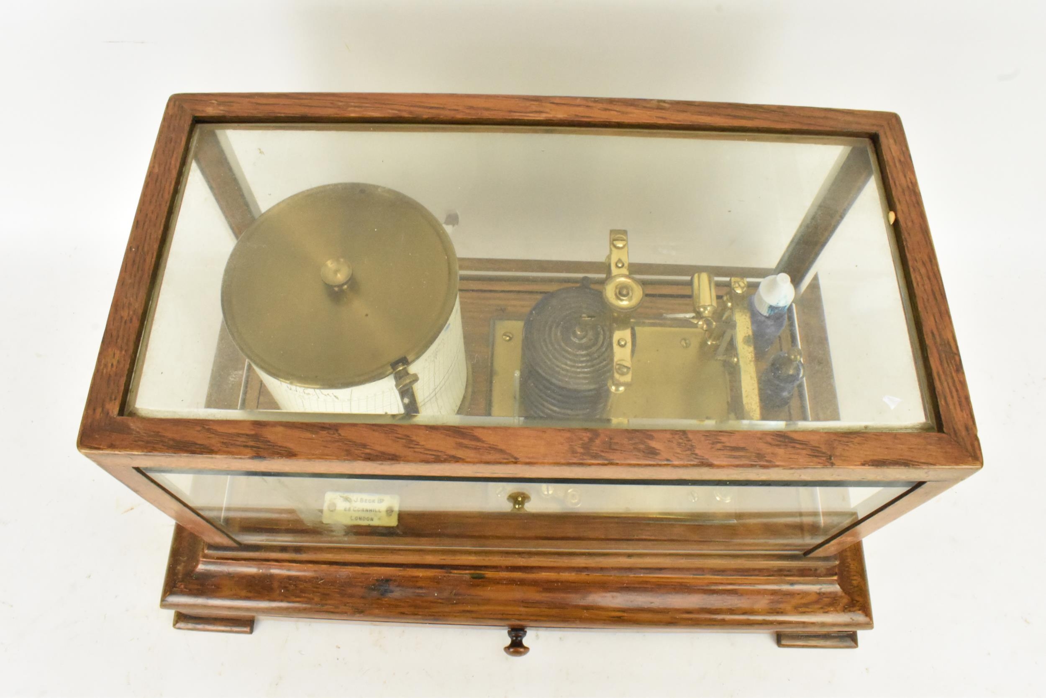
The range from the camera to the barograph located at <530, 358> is 18.5 inches.
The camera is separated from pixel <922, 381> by 17.3 inches.
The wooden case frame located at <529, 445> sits 16.7 inches from the camera.
